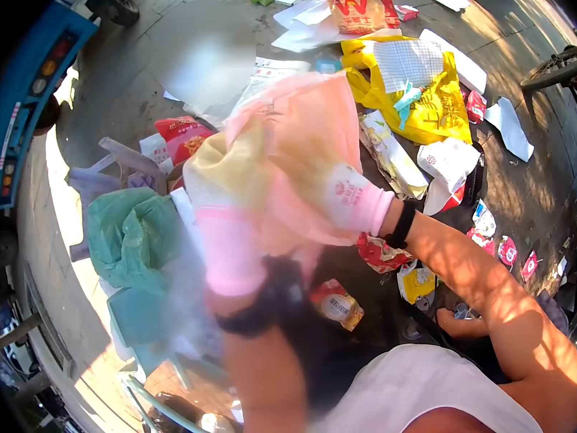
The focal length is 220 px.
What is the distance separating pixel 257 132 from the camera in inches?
7.45

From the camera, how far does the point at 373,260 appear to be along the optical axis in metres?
0.558

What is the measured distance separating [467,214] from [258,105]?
2.259 feet

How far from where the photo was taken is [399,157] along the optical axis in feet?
1.665

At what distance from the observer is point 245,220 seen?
0.569 feet

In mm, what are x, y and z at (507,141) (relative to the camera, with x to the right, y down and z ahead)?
(765, -292, 458)

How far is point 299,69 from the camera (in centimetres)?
53.0

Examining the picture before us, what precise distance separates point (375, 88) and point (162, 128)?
54.7 centimetres

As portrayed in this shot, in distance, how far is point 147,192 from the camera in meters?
0.461

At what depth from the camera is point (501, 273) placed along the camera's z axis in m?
0.200

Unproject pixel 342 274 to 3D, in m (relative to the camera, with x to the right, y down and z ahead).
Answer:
(0.154, 0.166, 0.611)

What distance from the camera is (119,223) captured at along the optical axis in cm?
38.9

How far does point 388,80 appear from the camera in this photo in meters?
0.450

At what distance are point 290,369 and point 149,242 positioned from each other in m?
0.402

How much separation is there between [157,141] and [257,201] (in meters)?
0.665

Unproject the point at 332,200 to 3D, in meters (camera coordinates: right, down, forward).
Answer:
(0.060, -0.021, 0.295)

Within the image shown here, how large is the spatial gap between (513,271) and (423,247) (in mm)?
734

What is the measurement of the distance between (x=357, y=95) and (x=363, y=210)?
394mm
